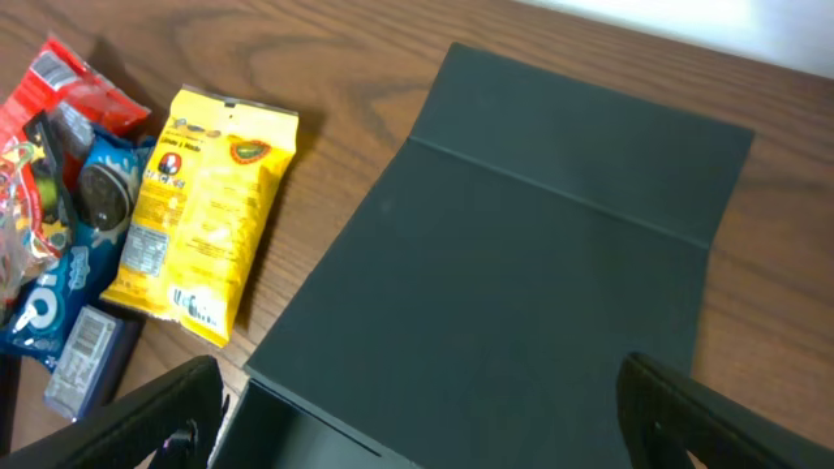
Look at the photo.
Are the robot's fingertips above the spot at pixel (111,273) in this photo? No.
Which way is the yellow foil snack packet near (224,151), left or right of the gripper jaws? Left.
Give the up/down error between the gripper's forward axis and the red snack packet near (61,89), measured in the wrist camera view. Up by 3.7 centimeters.
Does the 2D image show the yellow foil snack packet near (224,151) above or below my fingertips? Above.
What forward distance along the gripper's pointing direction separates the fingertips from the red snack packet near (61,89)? 26.8 centimeters.
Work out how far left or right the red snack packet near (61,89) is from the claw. Left by 27.5 centimeters.
